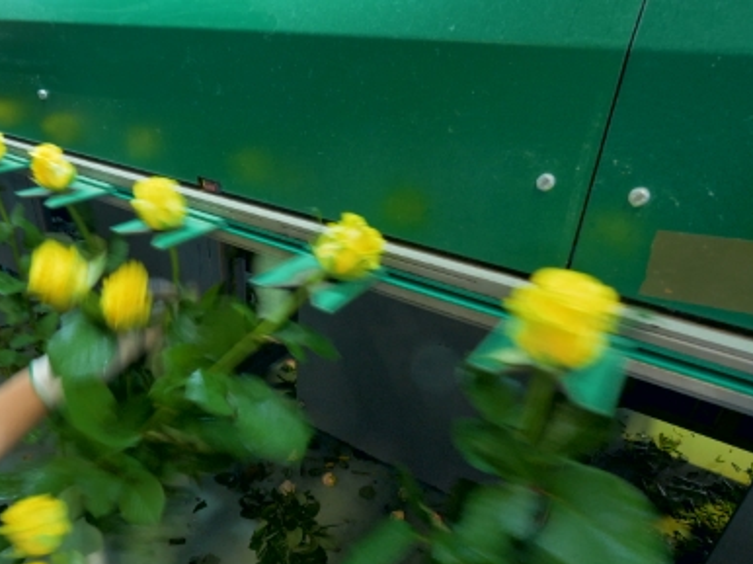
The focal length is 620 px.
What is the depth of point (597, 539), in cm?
28.9
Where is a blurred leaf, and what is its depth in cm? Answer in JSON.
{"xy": [601, 527], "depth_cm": 29.1}
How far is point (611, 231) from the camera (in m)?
0.373
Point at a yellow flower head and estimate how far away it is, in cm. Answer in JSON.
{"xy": [562, 317], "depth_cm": 26.3}
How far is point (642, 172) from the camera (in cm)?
35.2
